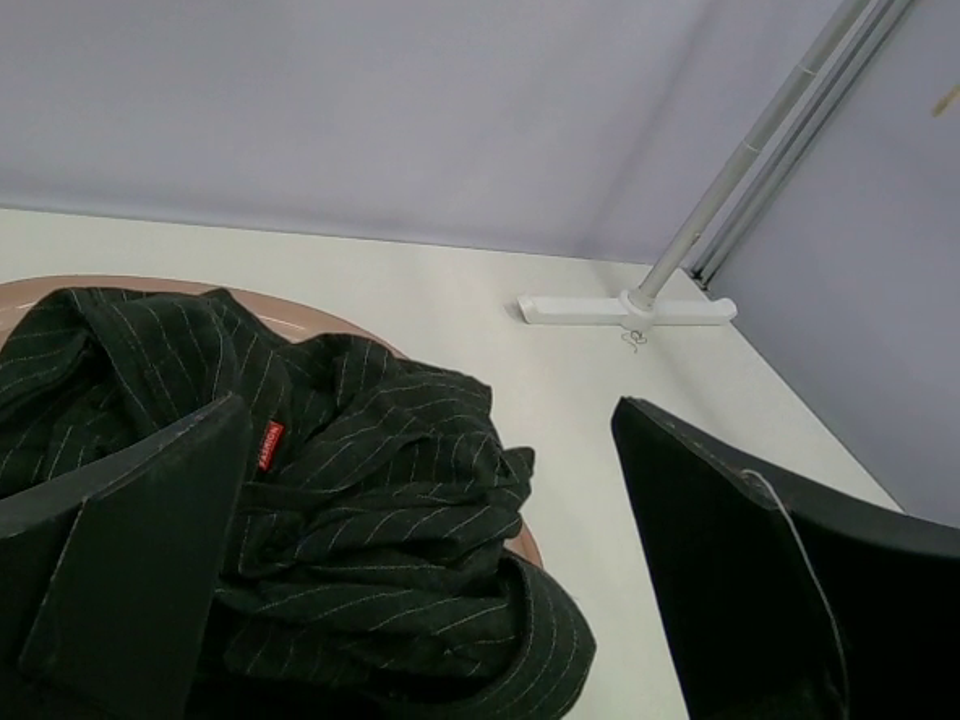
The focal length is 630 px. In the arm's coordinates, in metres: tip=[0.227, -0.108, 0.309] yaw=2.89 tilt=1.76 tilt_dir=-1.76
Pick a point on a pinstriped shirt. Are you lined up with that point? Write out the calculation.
Pinstriped shirt: pixel (385, 493)
Going straight down, the gripper lands at: (315, 678)
Gap right in the image ≈ 0.015 m
Gap up in the image ≈ 0.070 m
Image right, in the arm's axes = (cos(yaw), sin(yaw)) = (cos(2.89), sin(2.89)) = (-0.969, 0.249)
Image up, in the arm's axes = (-sin(yaw), cos(yaw)) = (-0.249, -0.969)
Move = gap right · image right + gap up · image up = 0.015 · (-0.969, 0.249) + 0.070 · (-0.249, -0.969) = (-0.032, -0.064) m
Goal = tip + move = (0.227, -0.108) + (-0.032, -0.064) = (0.195, -0.172) m
Distance to move = √((-0.032)² + (-0.064)²) = 0.072 m
Lined up (within 0.02 m)? 0.072 ≥ 0.02, so no
